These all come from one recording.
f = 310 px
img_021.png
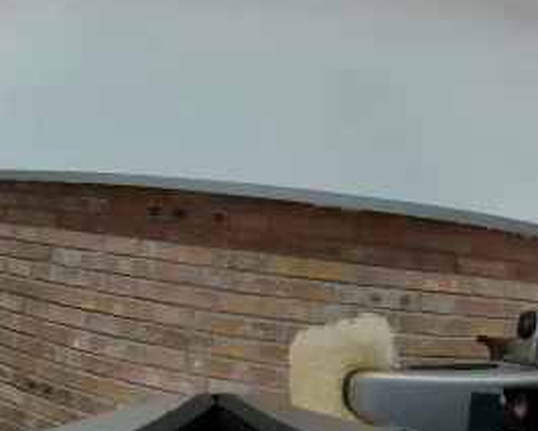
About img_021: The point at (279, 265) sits 815 millimeters from the camera.
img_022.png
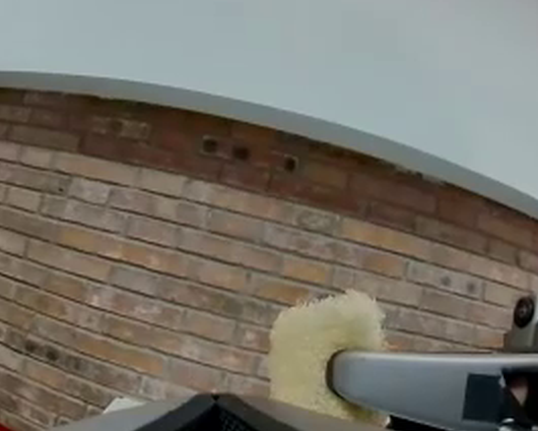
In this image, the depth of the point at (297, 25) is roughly 624 millimeters.
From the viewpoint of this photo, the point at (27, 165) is 638 millimeters away.
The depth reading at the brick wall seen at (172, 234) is 658 millimeters.
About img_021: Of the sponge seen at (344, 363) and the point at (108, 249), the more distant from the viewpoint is the point at (108, 249).
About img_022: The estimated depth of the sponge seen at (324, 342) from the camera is 146 millimeters.
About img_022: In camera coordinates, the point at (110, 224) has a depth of 642 millimeters.
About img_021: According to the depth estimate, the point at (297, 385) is 166 millimeters from the camera.
